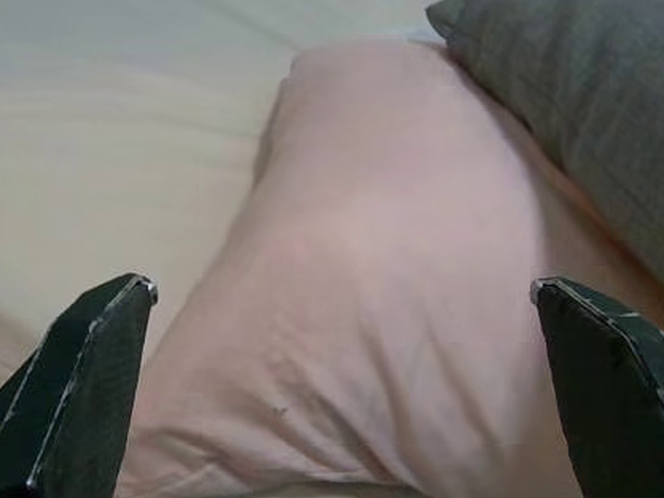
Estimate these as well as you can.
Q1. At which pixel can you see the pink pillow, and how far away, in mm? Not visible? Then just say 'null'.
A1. <381, 311>, 277 mm

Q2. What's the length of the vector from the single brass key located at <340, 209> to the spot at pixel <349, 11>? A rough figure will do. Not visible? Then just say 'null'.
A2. null

